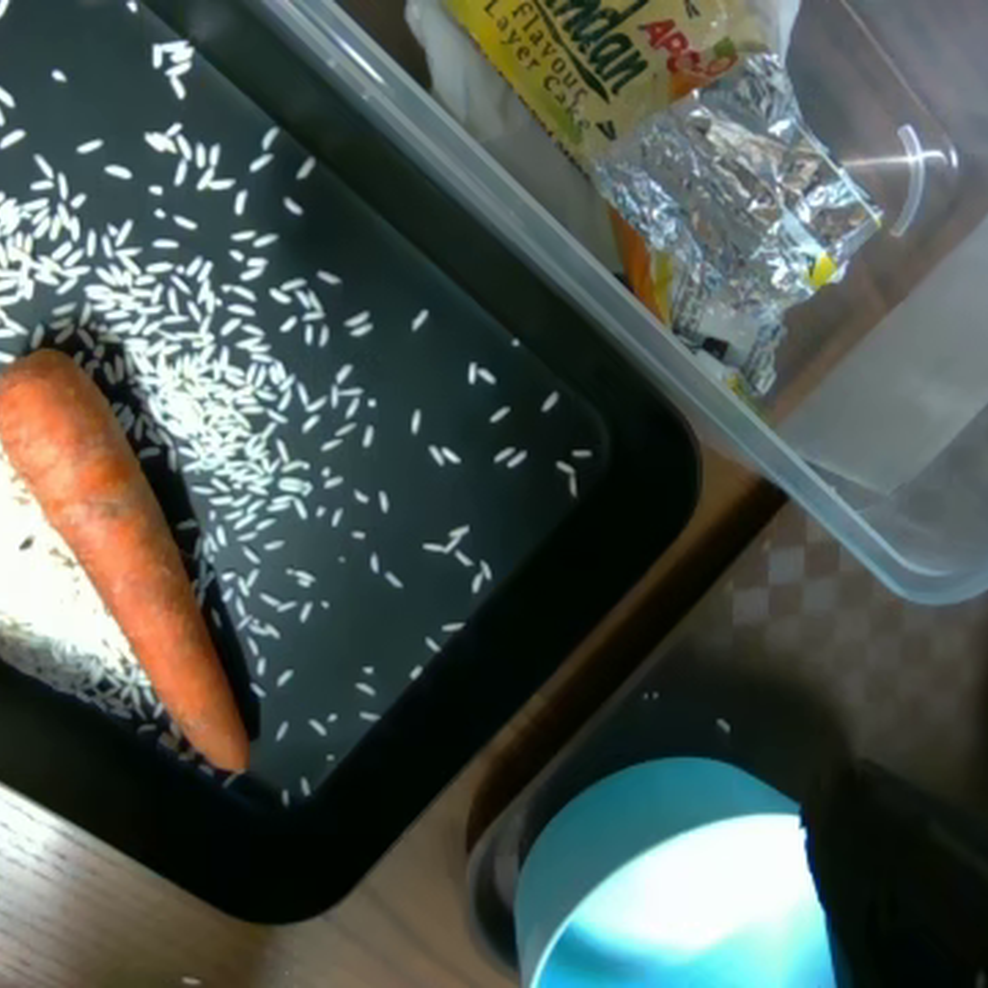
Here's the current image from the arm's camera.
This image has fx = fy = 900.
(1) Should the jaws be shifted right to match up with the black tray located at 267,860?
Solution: No
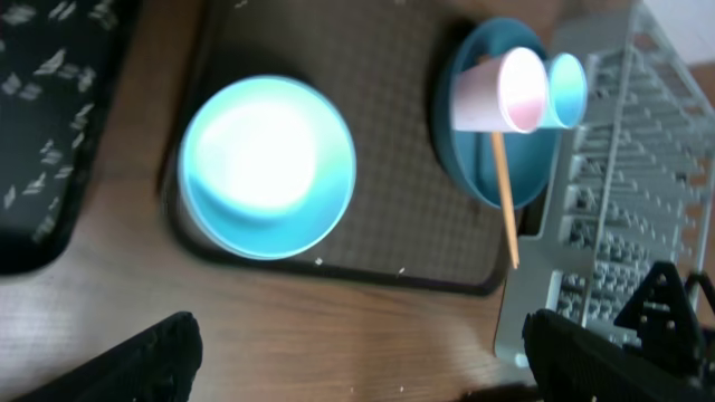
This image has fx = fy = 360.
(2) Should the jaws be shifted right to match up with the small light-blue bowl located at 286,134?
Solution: No
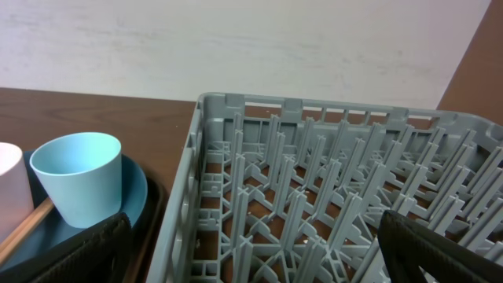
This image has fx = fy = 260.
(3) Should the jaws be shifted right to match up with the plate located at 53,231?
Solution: No
